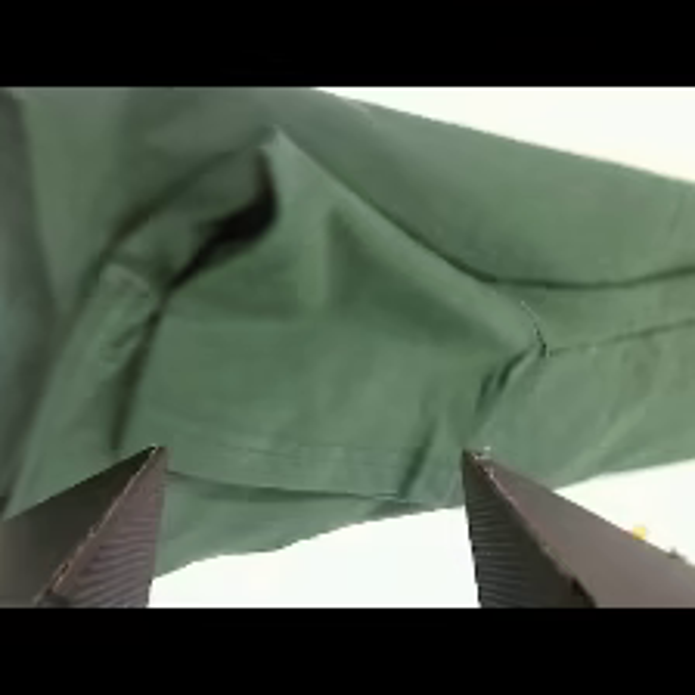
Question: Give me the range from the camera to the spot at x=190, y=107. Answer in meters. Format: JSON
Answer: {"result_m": 0.254}

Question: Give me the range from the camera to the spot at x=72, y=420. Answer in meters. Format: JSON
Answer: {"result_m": 0.269}

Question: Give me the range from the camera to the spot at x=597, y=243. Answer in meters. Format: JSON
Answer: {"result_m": 0.390}

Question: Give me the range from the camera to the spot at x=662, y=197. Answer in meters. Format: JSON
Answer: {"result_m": 0.409}

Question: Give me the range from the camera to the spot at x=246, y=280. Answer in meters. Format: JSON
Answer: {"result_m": 0.283}

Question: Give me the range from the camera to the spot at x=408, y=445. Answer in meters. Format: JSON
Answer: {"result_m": 0.362}

